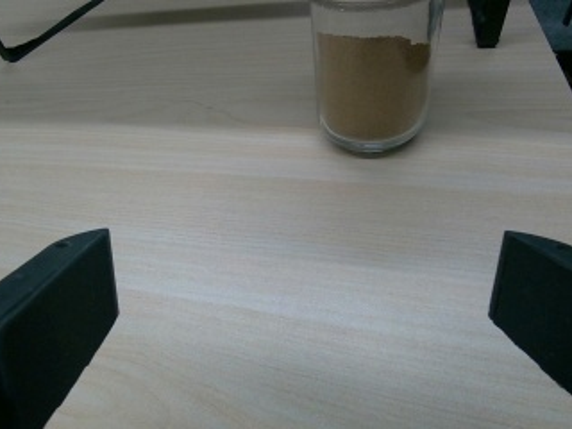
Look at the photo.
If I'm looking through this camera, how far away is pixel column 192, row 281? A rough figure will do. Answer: 0.17 meters
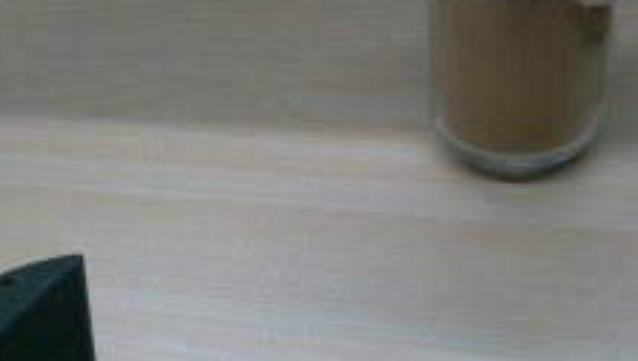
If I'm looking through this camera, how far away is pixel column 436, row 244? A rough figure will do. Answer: 0.19 meters
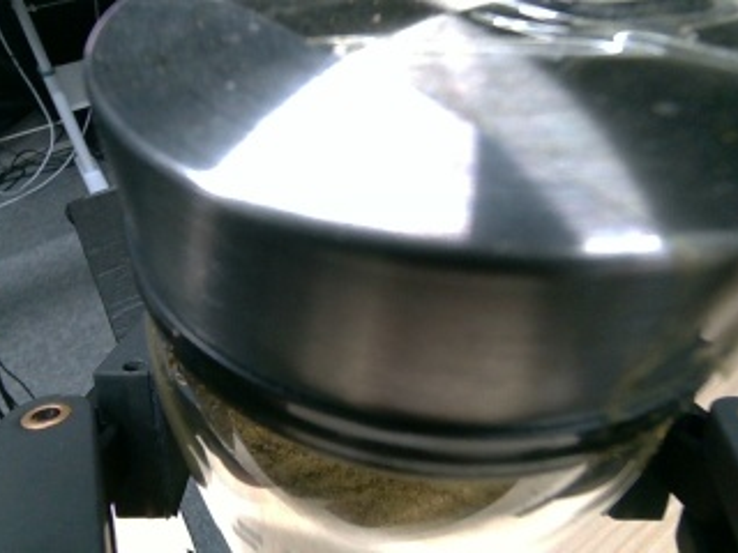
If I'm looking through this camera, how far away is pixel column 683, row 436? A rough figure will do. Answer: 0.08 meters
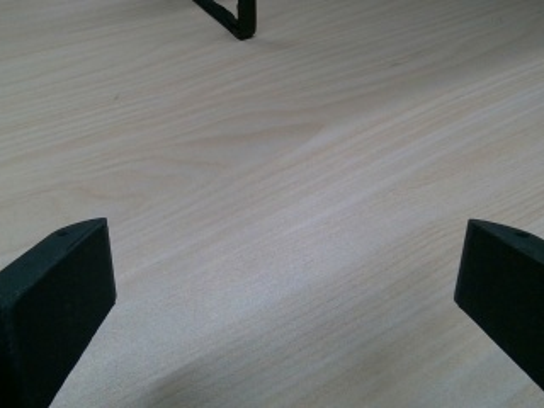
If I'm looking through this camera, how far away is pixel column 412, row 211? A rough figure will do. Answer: 0.18 meters
